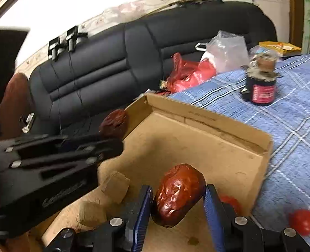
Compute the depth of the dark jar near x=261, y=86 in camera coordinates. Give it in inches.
Somewhere near 9.2 in.
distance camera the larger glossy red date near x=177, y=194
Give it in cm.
Estimated at 10.1 cm.
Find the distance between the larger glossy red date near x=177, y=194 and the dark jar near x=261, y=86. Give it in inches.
It's about 9.2 in.
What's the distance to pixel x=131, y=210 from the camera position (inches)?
3.4 in from the camera.
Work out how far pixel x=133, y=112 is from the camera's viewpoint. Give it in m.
I'd estimate 0.269 m.
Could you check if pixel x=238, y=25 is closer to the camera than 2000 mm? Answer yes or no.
Yes.
